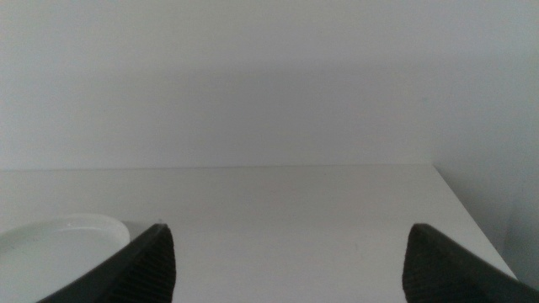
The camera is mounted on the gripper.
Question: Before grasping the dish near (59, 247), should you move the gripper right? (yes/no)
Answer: no

